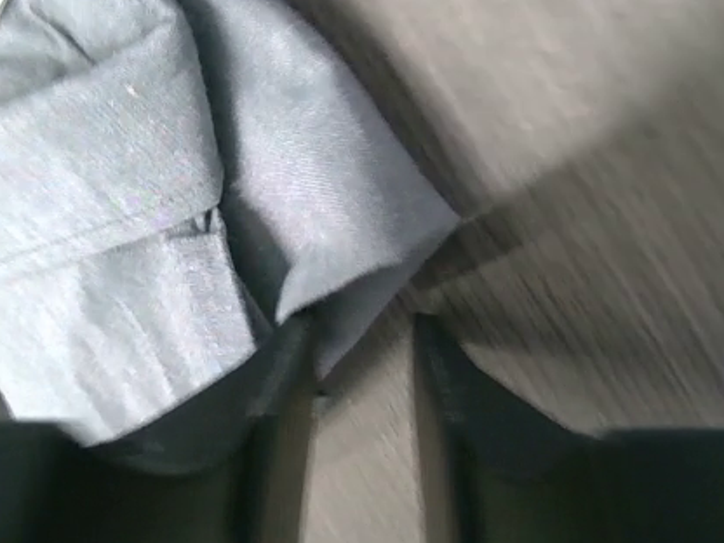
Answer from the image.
1. Estimate how far from the lens the spot at pixel (80, 181) is.
Roughly 15.5 cm.
2. If you measured straight from the spot at pixel (451, 263) to the spot at pixel (107, 164) with a ruler, what would you get?
Roughly 7.8 cm.
3. Roughly how far is the spot at pixel (411, 93) from the spot at pixel (80, 181) in the actual scene?
Roughly 7.9 cm.
4. How far from the camera would you say the spot at pixel (126, 357) is?
Roughly 19.7 cm.
5. Next: the spot at pixel (86, 263) or the spot at pixel (107, 164), which is closer to the camera?
The spot at pixel (107, 164).
6. In terms of distance from the camera, does the spot at pixel (411, 93) exceed the spot at pixel (566, 47)? Answer yes or no.
Yes.
